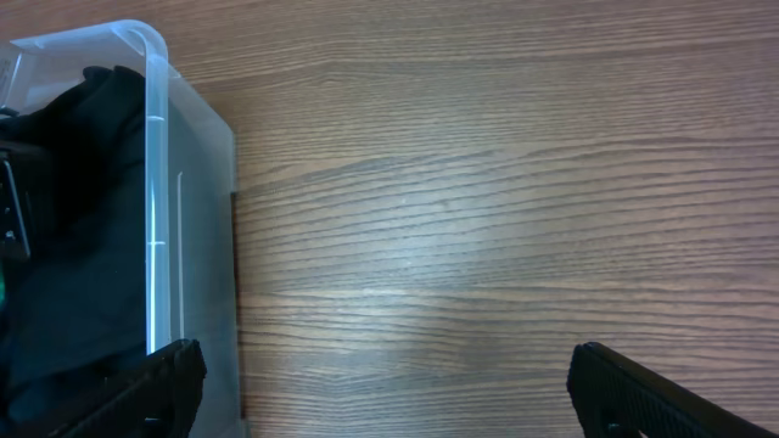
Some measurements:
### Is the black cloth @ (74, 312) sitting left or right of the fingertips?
left

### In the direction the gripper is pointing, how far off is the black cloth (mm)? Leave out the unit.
183

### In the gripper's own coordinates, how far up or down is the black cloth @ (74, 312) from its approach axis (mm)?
130 down

